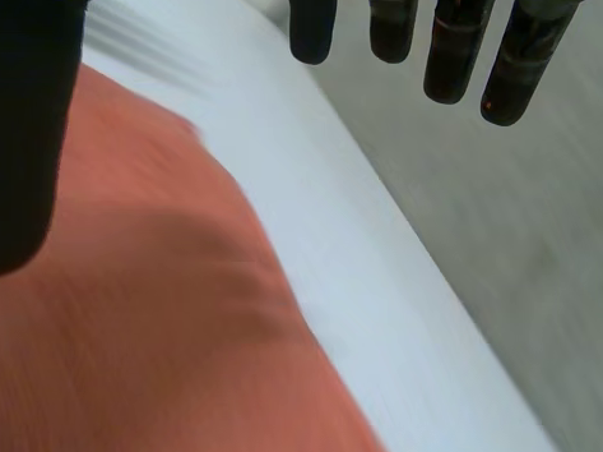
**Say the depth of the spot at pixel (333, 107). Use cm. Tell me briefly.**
About 78.2cm.

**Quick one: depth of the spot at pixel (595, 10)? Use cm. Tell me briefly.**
I'd say 59.7cm.

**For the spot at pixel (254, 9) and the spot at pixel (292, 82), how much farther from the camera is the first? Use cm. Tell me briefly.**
11.9cm.

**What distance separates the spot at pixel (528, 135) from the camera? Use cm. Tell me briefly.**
Depth: 62.0cm.

